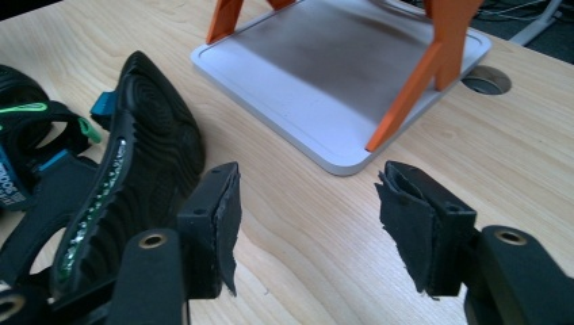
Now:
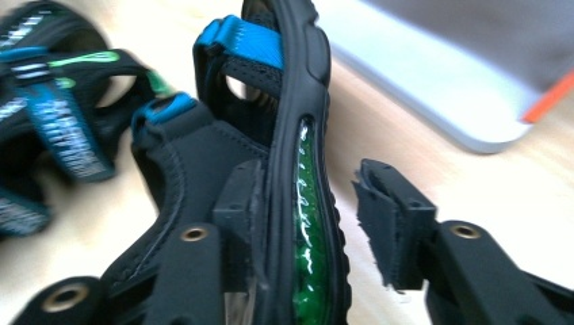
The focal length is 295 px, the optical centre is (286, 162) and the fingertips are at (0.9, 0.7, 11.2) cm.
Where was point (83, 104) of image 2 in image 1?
[8, 145]
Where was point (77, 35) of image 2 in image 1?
[15, 90]
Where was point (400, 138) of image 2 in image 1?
[282, 165]
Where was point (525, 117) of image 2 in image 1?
[366, 146]
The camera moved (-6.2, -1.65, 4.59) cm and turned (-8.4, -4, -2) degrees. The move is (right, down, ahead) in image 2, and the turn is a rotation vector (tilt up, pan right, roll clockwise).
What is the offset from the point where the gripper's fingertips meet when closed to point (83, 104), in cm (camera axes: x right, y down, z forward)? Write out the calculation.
In image 1: (8, 145)
Lens distortion: small
Corrected for the turn = (8, 145) rotated by (8.4, 4, 2) degrees = (41, 94)
Disparity in x = 41 - 83 = -42 px
Pixels from centre = 41 - 286 = -245 px
Depth = (focal length * move right - pixels from centre * move ahead) / disparity = (295 * (-6.2) - (-245) * 4.59) / (-42) = (-1829 - (-1124.55)) / (-42) = -704.45 / (-42) = 16.8 cm
Right of the camera ~ -11.7 cm
Down from the camera ~ -3.3 cm
From the fingertips = (right, down, depth) - fingertips = (-11.7, -3.3, 16.8) - (0.9, 0.7, 11.2) = (-12.6, -4.0, 5.6) cm
Would the fingertips close on that exact spot? no
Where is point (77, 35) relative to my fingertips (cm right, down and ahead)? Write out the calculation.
In image 1: (15, 90)
Lens distortion: small
Corrected for the turn = (15, 90) rotated by (8.4, 4, 2) degrees = (42, 39)
Disparity in x = 42 - 77 = -35 px
Pixels from centre = 42 - 286 = -244 px
Depth = (focal length * move right - pixels from centre * move ahead) / disparity = (295 * (-6.2) - (-244) * 4.59) / (-35) = (-1829 - (-1119.96)) / (-35) = -709.04 / (-35) = 20.3 cm
Right of the camera = (x - centre x) * depth / focal length = (77 - 286) * 20.3 / 295 = -14.4 cm
Down from the camera = (y - centre y) * depth / focal length = (35 - 162) * 20.3 / 295 = -8.7 cm
From the fingertips = (right, down, depth) - fingertips = (-14.4, -8.7, 20.3) - (0.9, 0.7, 11.2) = (-15.3, -9.4, 9.1) cm
Would the fingertips close on that exact spot? no
